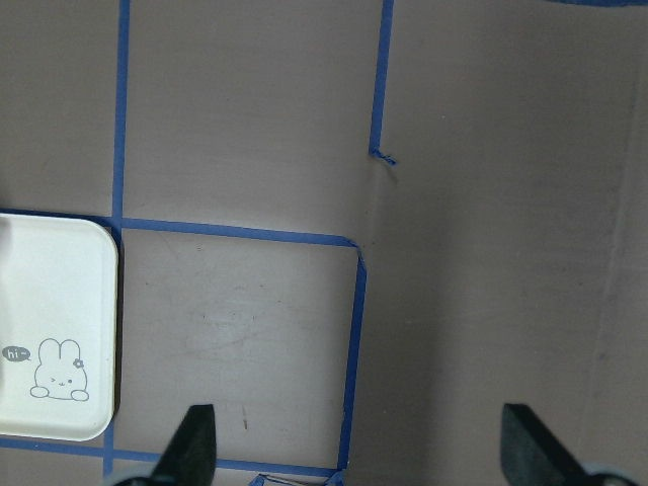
Input: What distance is the spot at pixel x=460, y=442 from the camera at? Answer in millimetres.
Output: 478 mm
Input: Calculate the distance from the spot at pixel x=406, y=379 to the spot at pixel x=268, y=329. Answer in millimetres.
Output: 146 mm
Input: What depth does the camera see the spot at pixel x=12, y=156 at? Answer in millimetres.
Output: 447 mm
Input: Work out how far the spot at pixel x=419, y=42 is from the camera's viewpoint. Answer in millimetres.
Output: 432 mm
Input: What distance is the spot at pixel x=406, y=379 from the camera at? Answer in millimetres.
Output: 471 mm
Input: Please report the distance between the lens and the spot at pixel x=314, y=183. Answer in millimetres.
Output: 448 mm
Input: Camera-to-spot at pixel x=264, y=39 range? Answer in millimetres.
Output: 433 mm
